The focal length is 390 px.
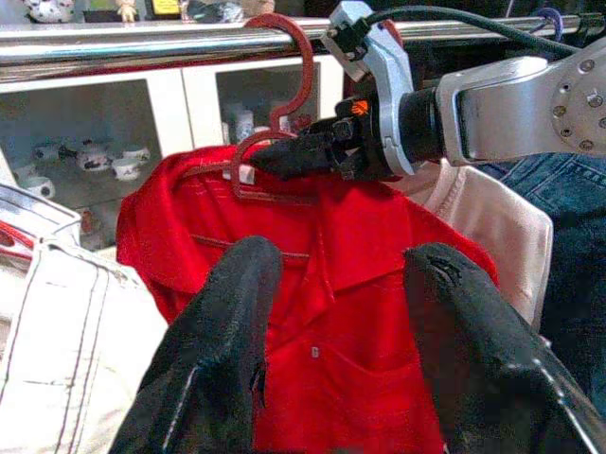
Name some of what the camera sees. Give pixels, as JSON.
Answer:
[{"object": "red hanger", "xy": [276, 124]}]

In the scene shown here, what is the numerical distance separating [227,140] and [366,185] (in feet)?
1.938

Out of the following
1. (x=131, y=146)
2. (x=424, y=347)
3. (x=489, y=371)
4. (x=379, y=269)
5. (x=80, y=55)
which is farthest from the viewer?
(x=131, y=146)

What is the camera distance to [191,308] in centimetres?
7.1

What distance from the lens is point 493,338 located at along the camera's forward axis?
0.205ft

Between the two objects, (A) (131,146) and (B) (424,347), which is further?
(A) (131,146)

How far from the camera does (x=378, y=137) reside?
24.8 cm

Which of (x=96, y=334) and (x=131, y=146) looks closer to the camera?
(x=96, y=334)

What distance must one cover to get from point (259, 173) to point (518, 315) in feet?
0.865

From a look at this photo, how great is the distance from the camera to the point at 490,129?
21.8 cm

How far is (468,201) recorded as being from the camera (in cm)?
32.8

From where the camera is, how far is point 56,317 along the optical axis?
7.68 inches

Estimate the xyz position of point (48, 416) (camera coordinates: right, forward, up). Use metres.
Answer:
(-0.128, 0.192, -0.093)

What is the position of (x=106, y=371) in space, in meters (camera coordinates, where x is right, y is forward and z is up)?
(-0.107, 0.206, -0.076)

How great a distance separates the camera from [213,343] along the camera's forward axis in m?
0.063

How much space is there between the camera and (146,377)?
0.203ft

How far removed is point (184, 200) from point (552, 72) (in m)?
0.279

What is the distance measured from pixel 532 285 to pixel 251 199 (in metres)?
0.249
